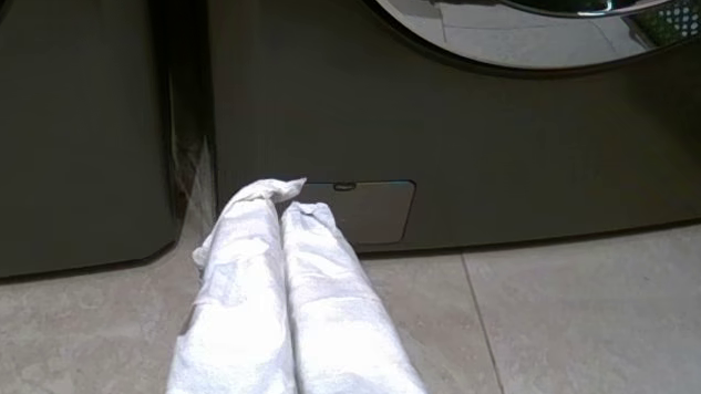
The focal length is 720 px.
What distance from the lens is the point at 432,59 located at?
0.729m

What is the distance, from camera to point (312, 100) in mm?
742

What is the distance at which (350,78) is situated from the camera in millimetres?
728

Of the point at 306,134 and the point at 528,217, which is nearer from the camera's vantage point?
the point at 306,134

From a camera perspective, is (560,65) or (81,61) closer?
(81,61)

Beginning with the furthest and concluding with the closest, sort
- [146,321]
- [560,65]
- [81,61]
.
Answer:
[146,321], [560,65], [81,61]

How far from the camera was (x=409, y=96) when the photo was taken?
76.1cm

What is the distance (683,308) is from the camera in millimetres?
962

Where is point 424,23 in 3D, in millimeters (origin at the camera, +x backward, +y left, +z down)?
(-683, -60, -152)

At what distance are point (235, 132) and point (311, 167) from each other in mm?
95

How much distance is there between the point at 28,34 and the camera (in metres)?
0.625

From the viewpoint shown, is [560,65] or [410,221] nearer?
[560,65]

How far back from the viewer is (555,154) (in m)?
0.869

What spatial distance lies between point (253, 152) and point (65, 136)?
19.7 cm

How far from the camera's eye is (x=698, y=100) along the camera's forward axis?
0.860m

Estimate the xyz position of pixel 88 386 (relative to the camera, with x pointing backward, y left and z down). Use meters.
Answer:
(-0.788, 0.301, 0.216)

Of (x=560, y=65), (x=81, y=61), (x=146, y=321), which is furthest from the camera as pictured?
(x=146, y=321)

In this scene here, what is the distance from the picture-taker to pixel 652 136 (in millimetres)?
886

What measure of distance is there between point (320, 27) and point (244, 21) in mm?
69

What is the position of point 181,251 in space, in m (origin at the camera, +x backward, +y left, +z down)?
(-0.929, 0.223, 0.069)

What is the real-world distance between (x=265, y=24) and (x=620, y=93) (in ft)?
1.252

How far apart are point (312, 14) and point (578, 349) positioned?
1.664 ft

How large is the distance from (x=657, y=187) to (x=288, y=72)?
0.500 meters
